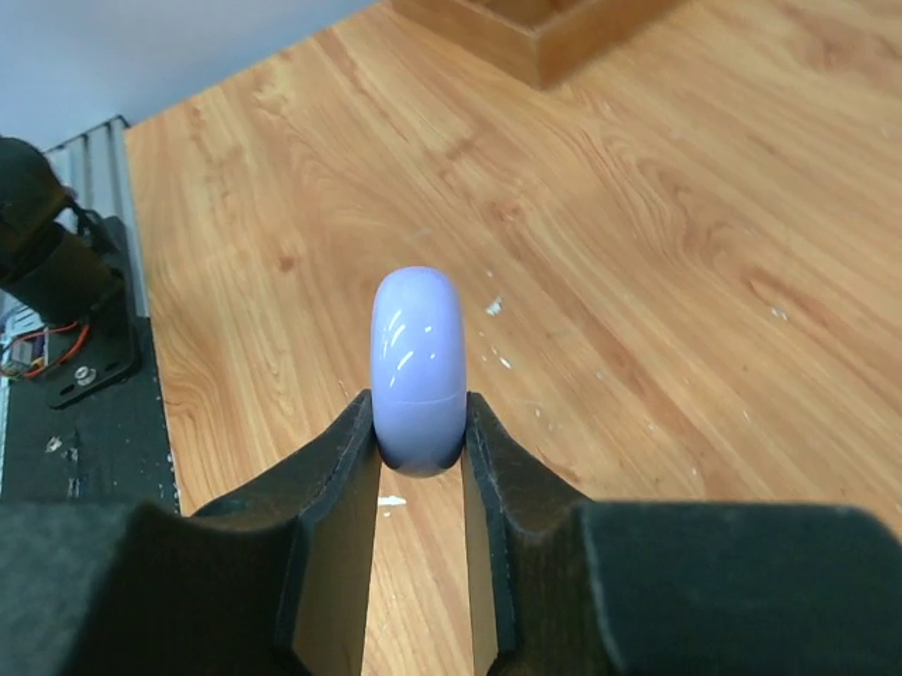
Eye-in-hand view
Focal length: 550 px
Looking at the picture, what's the actual width of the smooth pale lilac rounded case? Roughly is fine. Answer in a sentence. To fit around the smooth pale lilac rounded case, the fingers should spread 20 mm.
From the camera, how far is the smooth pale lilac rounded case? Roughly is fine. Answer in a sentence. In this image, the depth of the smooth pale lilac rounded case is roughly 110 mm.
What's your best estimate of how long the smooth pale lilac rounded case is? Roughly is fine. Answer in a sentence. The longest measurement of the smooth pale lilac rounded case is around 47 mm.
